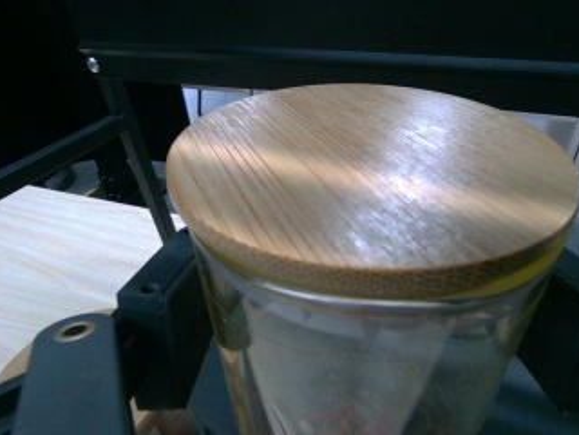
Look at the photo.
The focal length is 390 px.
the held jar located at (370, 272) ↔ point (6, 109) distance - 139.7 cm
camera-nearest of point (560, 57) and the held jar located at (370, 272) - the held jar located at (370, 272)
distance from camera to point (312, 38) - 17.8 cm
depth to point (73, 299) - 32.6 cm
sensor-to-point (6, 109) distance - 115.1 cm
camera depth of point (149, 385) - 7.4 cm
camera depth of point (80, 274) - 35.1 cm
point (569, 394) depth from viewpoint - 7.0 cm
